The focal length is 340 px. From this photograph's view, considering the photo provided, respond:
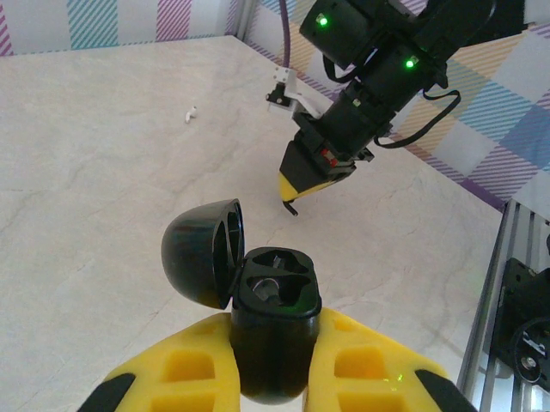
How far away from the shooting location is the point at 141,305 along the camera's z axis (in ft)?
0.96

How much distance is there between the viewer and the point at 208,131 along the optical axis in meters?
0.51

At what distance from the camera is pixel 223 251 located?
3.34 inches

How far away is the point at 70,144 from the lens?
1.314ft

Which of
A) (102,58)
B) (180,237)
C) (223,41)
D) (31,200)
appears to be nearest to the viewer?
(180,237)

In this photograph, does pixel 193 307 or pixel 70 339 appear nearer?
pixel 70 339

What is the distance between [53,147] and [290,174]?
0.28 m

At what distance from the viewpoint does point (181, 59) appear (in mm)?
646

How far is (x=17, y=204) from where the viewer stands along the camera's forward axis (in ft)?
1.06

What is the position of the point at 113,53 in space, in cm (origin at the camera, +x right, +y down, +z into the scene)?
(-27.3, -26.7, 58.0)

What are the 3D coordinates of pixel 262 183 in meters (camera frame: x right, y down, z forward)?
(-0.010, -0.033, 0.462)

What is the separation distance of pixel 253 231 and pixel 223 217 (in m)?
0.31

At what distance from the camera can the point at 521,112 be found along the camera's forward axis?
1.996ft

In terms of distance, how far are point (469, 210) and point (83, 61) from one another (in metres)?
0.70

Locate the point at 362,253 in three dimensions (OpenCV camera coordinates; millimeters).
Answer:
(117, 59, 427)

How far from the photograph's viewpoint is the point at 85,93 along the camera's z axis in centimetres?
48.0

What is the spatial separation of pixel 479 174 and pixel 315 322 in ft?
2.48

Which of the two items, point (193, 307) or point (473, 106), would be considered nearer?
point (193, 307)

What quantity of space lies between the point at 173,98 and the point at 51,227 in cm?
30.1

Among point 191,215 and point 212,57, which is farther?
point 212,57

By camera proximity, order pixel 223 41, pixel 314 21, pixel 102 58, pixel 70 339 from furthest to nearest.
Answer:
1. pixel 223 41
2. pixel 102 58
3. pixel 314 21
4. pixel 70 339

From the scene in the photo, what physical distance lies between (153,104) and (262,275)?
19.46 inches

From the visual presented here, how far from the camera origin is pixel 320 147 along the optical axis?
1.083ft
